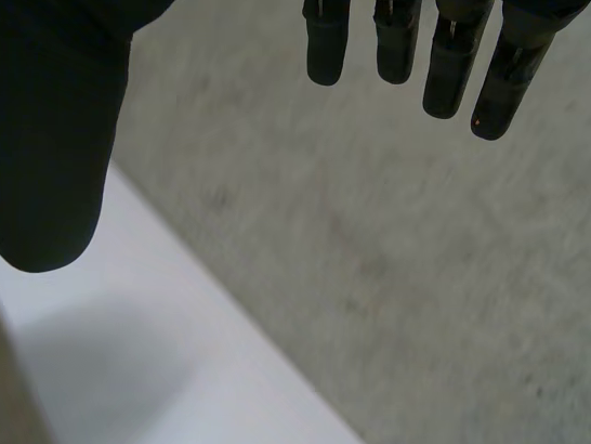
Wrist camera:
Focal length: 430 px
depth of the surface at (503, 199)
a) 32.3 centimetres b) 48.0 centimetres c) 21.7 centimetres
b) 48.0 centimetres
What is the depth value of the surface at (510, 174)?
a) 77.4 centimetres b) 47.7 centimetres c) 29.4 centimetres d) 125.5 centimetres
b) 47.7 centimetres
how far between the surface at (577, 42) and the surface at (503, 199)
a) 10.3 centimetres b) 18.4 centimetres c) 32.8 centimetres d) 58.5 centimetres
b) 18.4 centimetres
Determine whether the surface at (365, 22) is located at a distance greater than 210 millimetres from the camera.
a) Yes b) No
a) Yes
